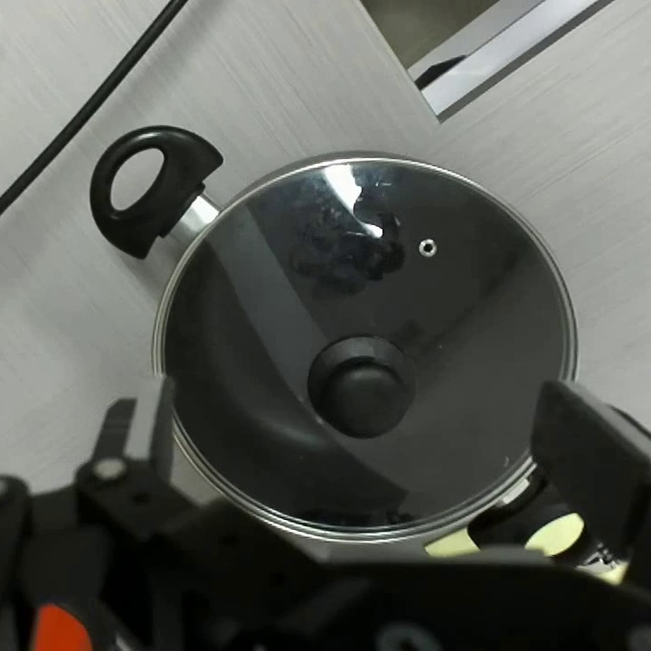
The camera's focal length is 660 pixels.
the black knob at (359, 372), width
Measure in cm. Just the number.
5.6
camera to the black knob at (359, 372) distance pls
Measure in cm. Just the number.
35.6
